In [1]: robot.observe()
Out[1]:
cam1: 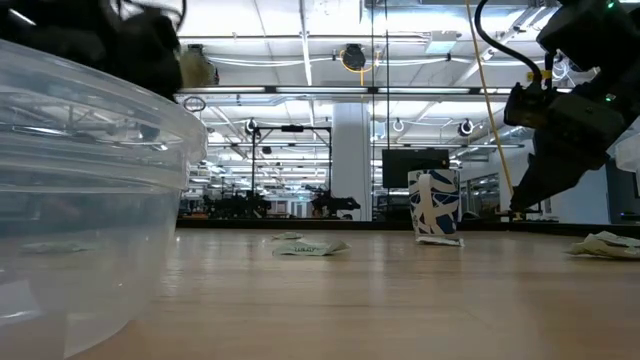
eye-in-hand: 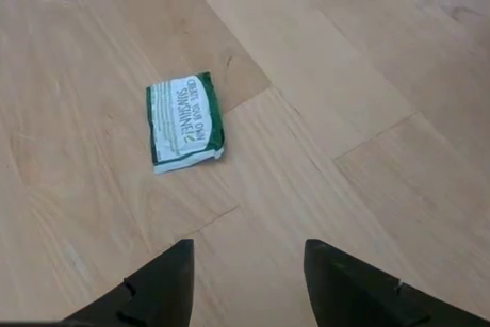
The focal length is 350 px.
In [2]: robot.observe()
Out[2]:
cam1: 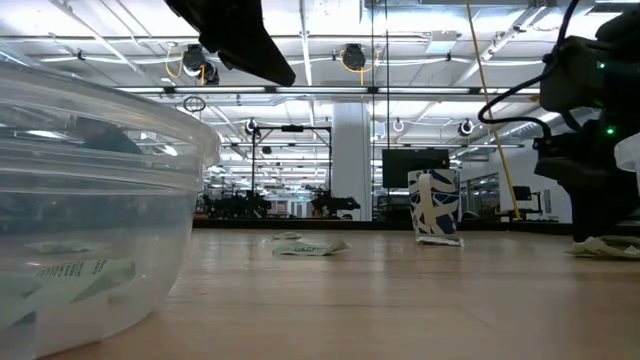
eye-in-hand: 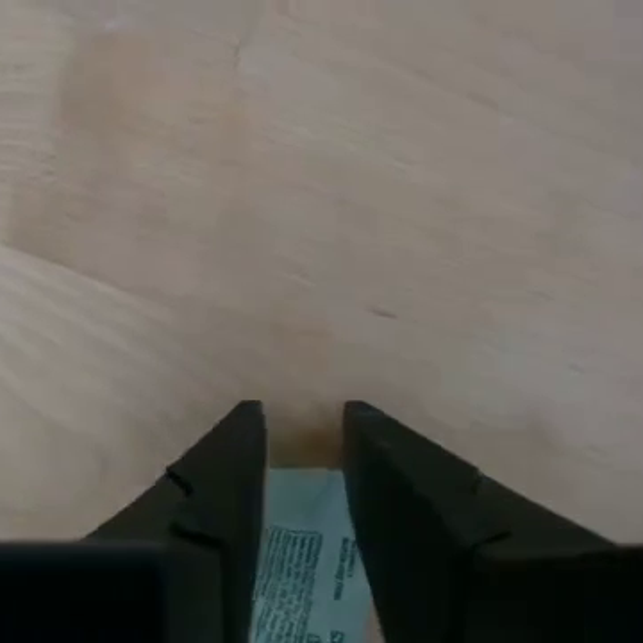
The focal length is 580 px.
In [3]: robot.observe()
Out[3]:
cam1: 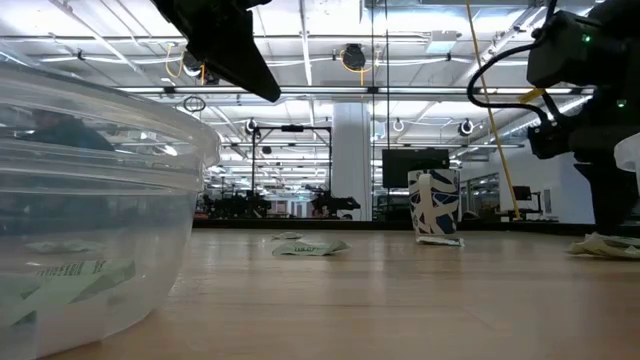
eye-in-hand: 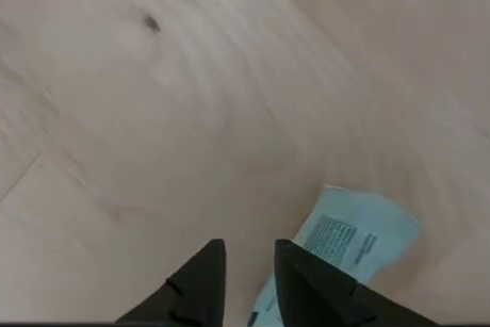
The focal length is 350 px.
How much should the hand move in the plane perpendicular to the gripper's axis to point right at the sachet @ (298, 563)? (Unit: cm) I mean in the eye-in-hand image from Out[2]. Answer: Depth aside, aligning with the sachet @ (298, 563) needs a move of 0.1 centimetres left and 2.2 centimetres down.
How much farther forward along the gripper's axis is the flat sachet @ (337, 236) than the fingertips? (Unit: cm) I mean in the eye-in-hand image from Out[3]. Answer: The flat sachet @ (337, 236) lies ahead of the gripper tips, along the gripper axis, by 0.9 centimetres.
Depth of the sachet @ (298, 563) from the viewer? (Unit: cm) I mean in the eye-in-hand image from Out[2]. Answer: Relative to the camera, the sachet @ (298, 563) sits at a depth of 10.5 centimetres.
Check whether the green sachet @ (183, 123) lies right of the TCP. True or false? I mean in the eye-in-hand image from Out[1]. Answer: False.
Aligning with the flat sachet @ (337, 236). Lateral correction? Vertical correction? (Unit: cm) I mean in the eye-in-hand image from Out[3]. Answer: The in-plane displacement between the gripper axis and the flat sachet @ (337, 236) amounts to 3.1 centimetres right and 0.2 centimetres up.
